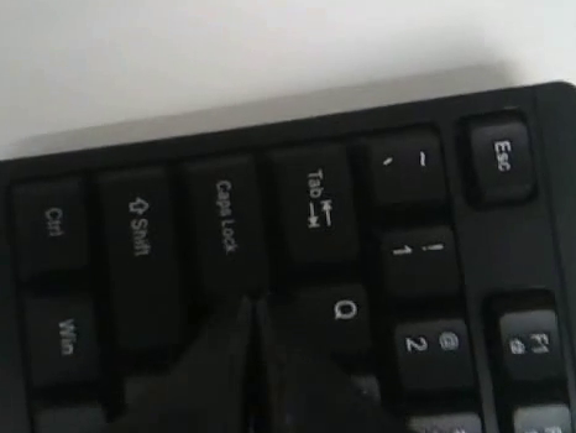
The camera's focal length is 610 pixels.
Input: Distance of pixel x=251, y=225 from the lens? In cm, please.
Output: Close to 12.7 cm.
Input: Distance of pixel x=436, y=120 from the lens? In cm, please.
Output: Somewhere near 12.9 cm.
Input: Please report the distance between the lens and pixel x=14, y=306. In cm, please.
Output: About 13.0 cm from the camera.
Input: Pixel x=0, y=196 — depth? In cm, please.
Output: 13.2 cm or so.
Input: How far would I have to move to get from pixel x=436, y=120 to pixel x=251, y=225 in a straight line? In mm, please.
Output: About 44 mm.
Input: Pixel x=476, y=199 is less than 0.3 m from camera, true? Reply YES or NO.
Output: YES.
